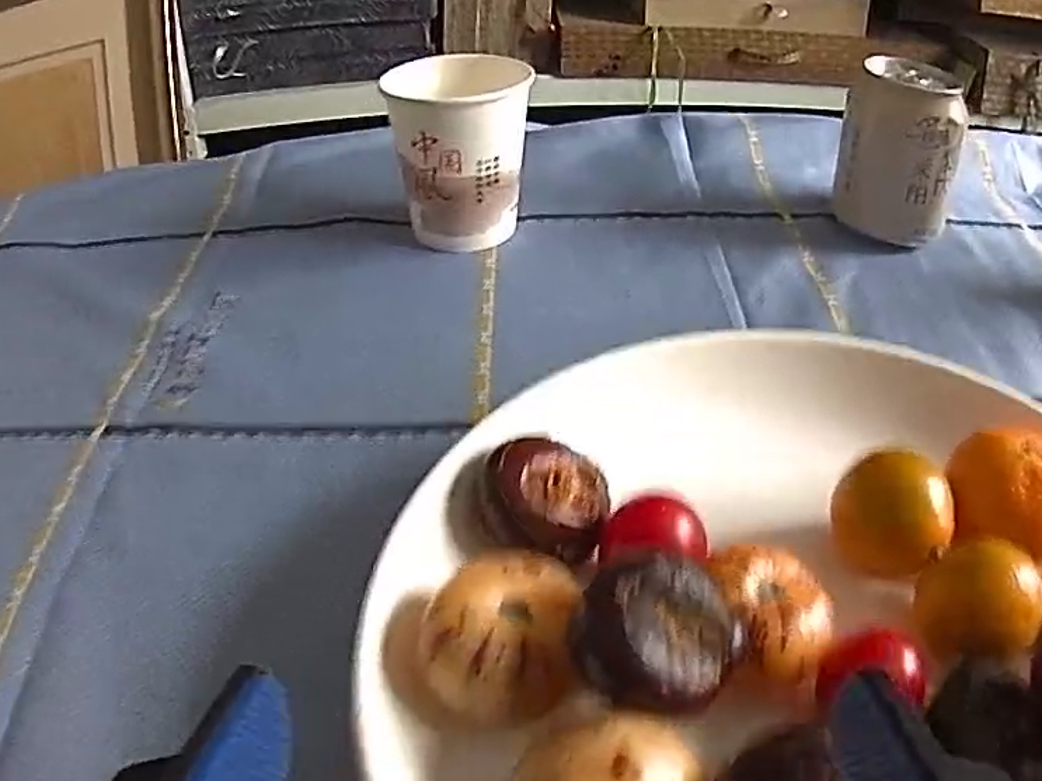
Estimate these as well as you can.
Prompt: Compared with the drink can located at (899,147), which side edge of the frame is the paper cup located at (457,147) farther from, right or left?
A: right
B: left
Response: A

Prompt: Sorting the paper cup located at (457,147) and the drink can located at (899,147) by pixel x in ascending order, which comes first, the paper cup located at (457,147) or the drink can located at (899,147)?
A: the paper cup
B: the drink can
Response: A

